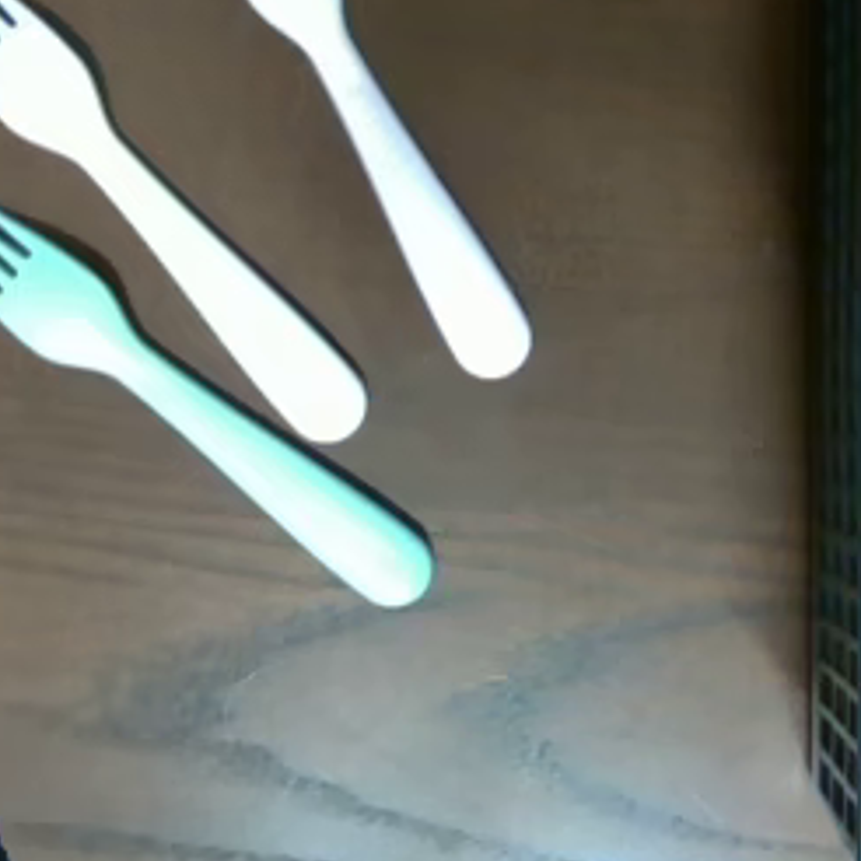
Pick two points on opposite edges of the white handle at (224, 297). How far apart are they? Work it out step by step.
Physical size ≈ 10.5 cm
Endpoints: (82, 155), (356, 430)
Apparent size = √((356 − 82)² + (430 − 155)²) = 388 px
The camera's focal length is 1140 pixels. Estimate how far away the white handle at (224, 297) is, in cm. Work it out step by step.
Distance = focal length × physical size / apparent size = 1140 × 10.5 / 388 = 30.9 cm
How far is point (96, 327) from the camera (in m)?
0.306
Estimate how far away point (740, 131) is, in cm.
31.5
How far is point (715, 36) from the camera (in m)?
0.314
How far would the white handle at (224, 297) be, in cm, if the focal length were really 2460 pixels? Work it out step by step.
Distance = focal length × physical size / apparent size = 2460 × 10.5 / 388 = 66.6 cm
